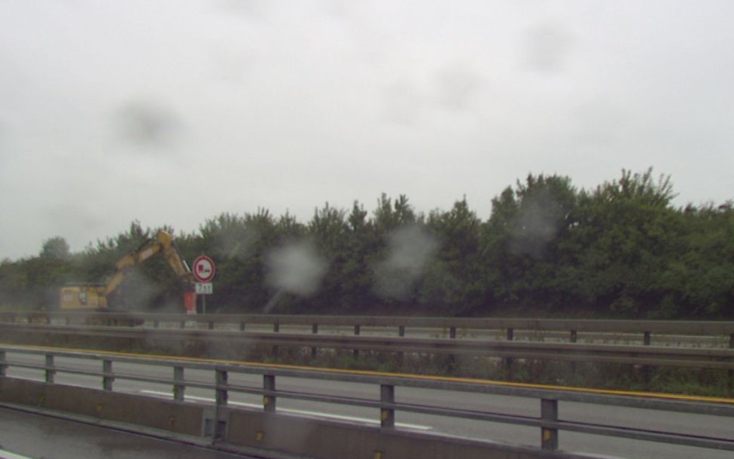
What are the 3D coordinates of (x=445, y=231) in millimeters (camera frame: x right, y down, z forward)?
(4656, 130, 44629)

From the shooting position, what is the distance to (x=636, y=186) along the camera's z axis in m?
39.7

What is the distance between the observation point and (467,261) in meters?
44.9

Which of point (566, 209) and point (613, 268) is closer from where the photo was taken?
point (613, 268)

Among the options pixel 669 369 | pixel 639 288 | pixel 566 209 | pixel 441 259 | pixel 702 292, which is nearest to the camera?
pixel 669 369

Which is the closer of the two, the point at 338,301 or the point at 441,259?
the point at 441,259

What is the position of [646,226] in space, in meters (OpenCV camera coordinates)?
(14.13, -0.14, 38.06)

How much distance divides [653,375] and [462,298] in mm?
30996

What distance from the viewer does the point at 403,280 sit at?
4637cm

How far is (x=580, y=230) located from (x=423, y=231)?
10.8 metres

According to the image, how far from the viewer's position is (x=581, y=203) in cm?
4171

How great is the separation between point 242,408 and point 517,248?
31859mm

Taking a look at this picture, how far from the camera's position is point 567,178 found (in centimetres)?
4322

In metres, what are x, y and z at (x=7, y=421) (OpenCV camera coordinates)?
(-4.97, 2.58, 10.25)

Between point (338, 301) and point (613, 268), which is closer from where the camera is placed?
point (613, 268)

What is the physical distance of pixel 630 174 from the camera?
1530 inches

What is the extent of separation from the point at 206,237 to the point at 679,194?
36.5 metres

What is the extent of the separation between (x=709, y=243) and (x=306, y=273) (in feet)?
84.3

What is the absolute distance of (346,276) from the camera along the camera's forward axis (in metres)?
48.2

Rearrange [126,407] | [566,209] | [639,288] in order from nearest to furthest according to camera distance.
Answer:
[126,407] < [639,288] < [566,209]

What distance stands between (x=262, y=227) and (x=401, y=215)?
1217 centimetres

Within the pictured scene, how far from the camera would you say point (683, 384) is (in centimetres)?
1188

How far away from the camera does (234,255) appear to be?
2267 inches
